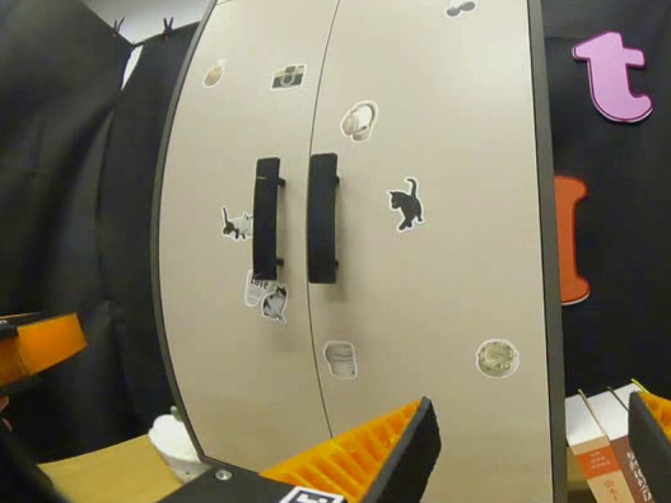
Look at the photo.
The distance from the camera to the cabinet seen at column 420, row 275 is 0.406 m.
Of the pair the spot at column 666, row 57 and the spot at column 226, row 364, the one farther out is the spot at column 666, row 57.
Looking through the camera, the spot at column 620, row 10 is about 0.704 m away.
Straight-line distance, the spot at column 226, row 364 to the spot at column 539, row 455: 0.390 m.
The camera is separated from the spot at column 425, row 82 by 0.409 m.
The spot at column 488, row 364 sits 0.381 m from the camera.
